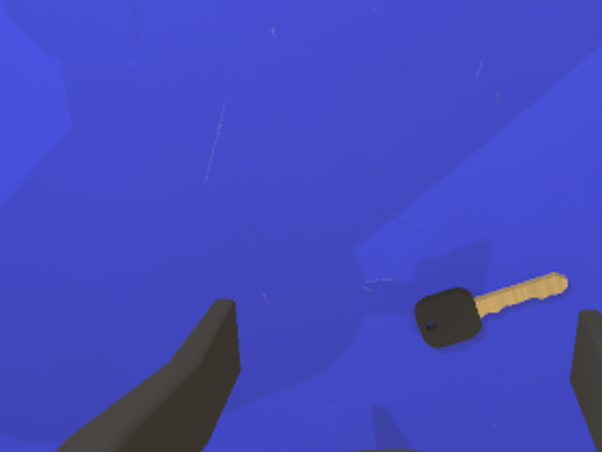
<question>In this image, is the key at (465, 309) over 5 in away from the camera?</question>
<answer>Yep.</answer>
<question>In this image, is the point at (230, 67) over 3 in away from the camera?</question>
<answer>Yep.</answer>
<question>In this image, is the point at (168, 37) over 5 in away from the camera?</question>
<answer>Yep.</answer>
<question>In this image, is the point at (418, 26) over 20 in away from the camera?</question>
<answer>Nope.</answer>
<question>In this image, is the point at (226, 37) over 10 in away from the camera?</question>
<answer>Nope.</answer>
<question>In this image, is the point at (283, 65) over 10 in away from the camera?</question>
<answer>Nope.</answer>
